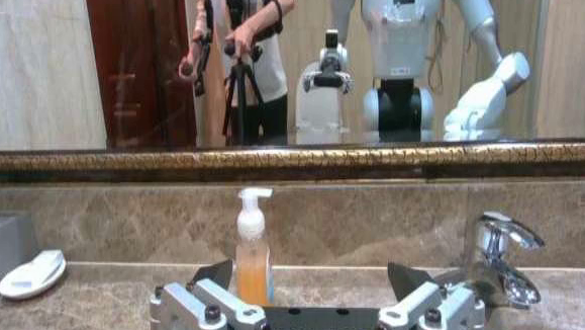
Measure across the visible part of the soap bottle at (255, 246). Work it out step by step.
True span ≈ 4.8 cm
Edge pixels: (236, 247), (268, 246)
Span in pixels = √((268 − 236)² + (247 − 246)²) = 32 px
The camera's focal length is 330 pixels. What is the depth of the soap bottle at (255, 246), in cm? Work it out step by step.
Depth = focal length × true span ÷ span in pixels = 330 × 4.8 ÷ 32 = 49.5 cm
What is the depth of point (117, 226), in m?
0.627
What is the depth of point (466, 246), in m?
0.585
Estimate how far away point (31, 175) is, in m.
0.612
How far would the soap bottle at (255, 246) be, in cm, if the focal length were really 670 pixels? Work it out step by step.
Depth = focal length × true span ÷ span in pixels = 670 × 4.8 ÷ 32 = 100.5 cm
